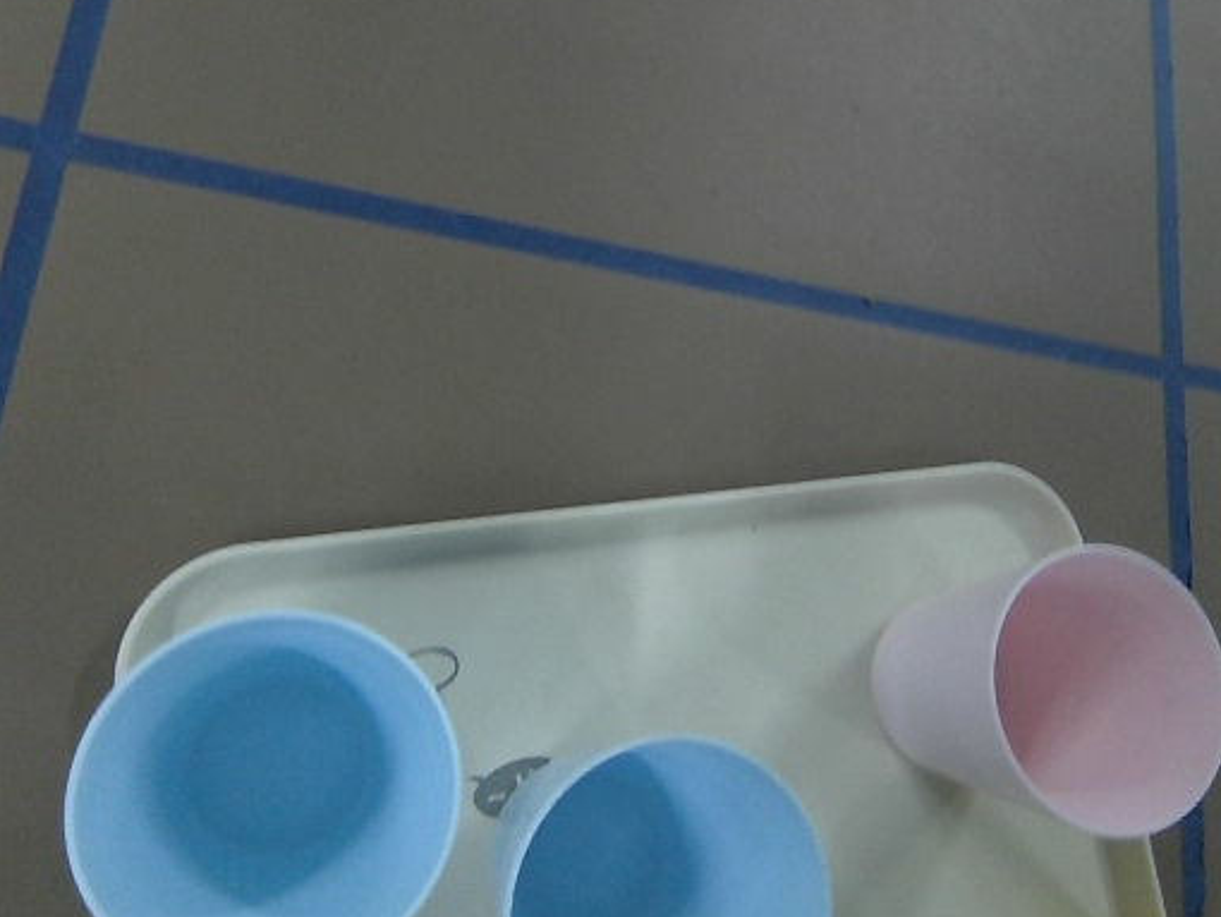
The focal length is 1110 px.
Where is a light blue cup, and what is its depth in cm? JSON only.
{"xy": [262, 800], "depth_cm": 29.9}
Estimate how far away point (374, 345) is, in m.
0.340
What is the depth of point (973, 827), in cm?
36.2
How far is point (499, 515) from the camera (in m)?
0.333
